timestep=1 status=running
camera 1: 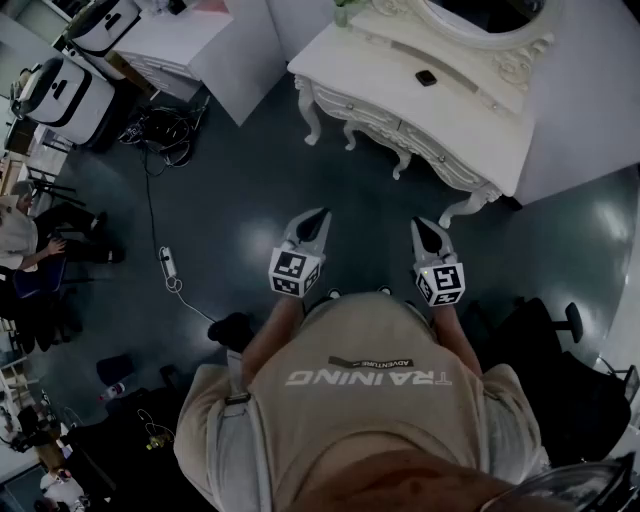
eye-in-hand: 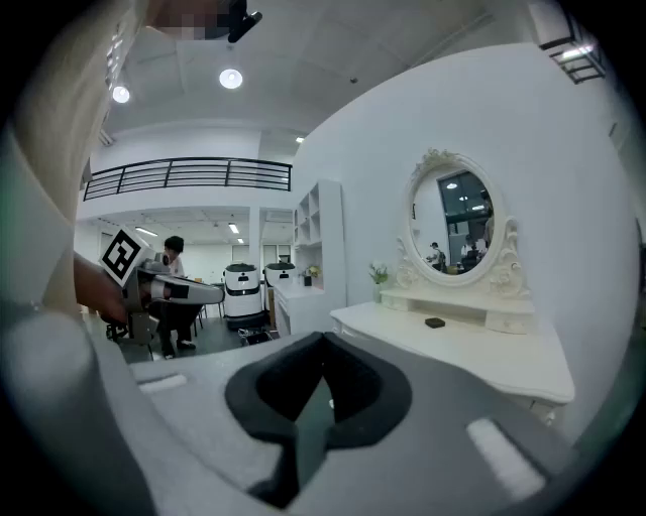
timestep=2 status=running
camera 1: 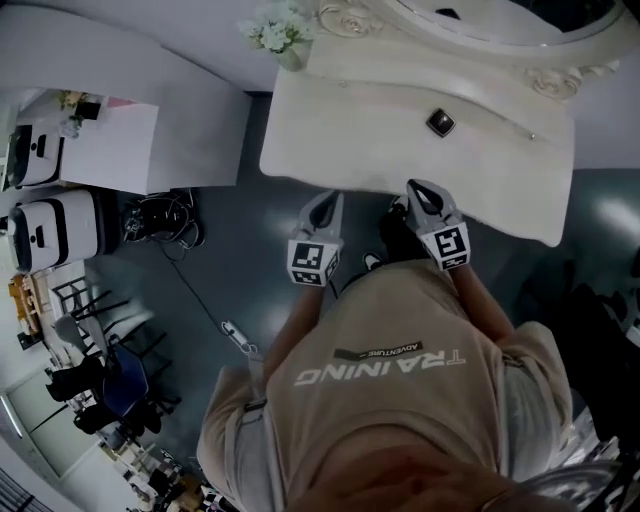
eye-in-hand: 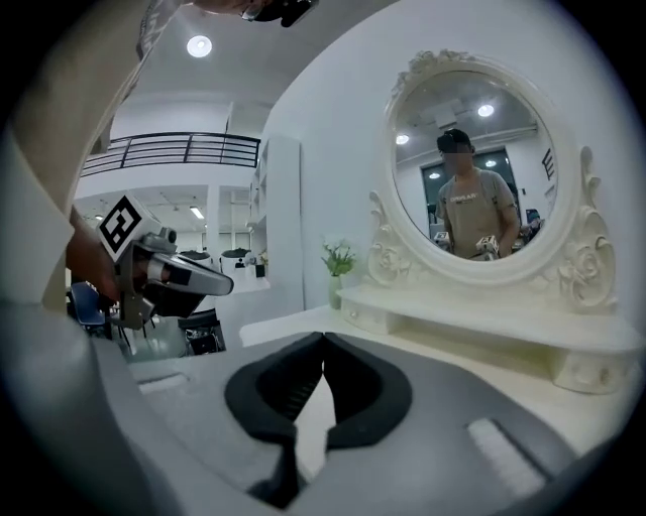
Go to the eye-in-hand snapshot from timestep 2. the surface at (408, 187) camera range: 0.42 metres.
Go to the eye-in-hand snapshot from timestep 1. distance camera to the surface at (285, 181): 3.65 metres.
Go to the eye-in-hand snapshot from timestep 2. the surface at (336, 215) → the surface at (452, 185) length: 0.52 metres.
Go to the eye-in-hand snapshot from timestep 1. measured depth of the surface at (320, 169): 2.06 metres.
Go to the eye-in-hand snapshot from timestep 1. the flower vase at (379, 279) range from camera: 0.97 metres.
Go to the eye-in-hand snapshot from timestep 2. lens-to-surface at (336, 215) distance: 0.75 metres.
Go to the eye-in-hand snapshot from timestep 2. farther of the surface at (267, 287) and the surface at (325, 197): The surface at (267, 287).
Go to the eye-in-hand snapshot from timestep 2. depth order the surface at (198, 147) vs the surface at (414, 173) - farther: The surface at (198, 147).
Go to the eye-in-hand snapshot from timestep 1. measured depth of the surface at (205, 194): 2.83 metres.
